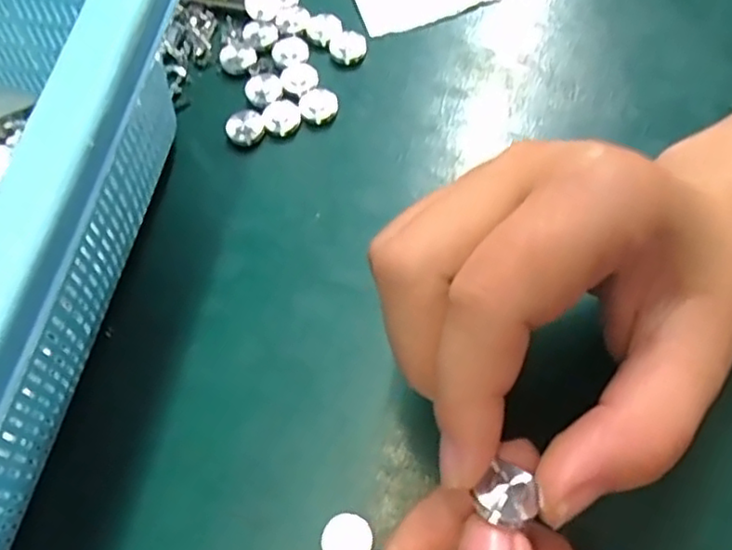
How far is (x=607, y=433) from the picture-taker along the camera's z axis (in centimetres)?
14.2

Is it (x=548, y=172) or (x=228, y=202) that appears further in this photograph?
(x=228, y=202)

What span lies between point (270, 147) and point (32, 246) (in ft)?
0.45

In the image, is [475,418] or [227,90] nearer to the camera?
[475,418]

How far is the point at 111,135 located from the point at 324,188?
109 millimetres

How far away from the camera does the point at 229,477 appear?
0.22 meters

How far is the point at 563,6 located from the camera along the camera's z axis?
0.29 m

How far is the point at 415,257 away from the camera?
14.6cm

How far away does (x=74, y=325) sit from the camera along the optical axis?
0.23m

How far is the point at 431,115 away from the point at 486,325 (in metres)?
0.16

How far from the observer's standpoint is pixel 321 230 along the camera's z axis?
25.7 cm

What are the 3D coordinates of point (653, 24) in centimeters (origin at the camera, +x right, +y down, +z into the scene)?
(12.2, -10.7, 28.4)

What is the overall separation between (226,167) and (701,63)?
0.656ft

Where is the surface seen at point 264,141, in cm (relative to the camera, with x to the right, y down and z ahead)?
(-4.2, -5.5, 27.6)

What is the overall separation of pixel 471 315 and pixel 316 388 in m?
0.11

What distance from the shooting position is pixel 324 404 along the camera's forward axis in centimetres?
23.0

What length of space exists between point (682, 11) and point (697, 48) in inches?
0.80

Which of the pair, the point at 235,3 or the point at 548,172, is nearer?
the point at 548,172

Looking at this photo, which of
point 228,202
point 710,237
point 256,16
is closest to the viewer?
point 710,237

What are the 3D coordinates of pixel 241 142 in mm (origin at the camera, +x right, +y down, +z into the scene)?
(-51, -54, 274)

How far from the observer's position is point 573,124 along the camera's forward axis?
10.53 inches

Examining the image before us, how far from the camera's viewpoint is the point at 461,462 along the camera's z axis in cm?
14.1

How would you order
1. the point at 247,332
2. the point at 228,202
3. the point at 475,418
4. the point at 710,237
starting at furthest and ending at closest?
the point at 228,202 > the point at 247,332 > the point at 710,237 > the point at 475,418
